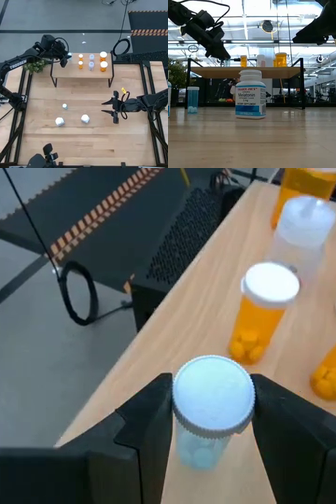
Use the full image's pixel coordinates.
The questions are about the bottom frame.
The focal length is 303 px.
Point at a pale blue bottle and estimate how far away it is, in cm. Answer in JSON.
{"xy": [211, 413], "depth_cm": 8.8}
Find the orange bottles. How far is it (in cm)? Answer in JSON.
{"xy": [258, 312], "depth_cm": 15.2}
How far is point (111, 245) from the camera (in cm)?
173.4
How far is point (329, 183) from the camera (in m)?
0.228
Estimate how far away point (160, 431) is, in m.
0.081
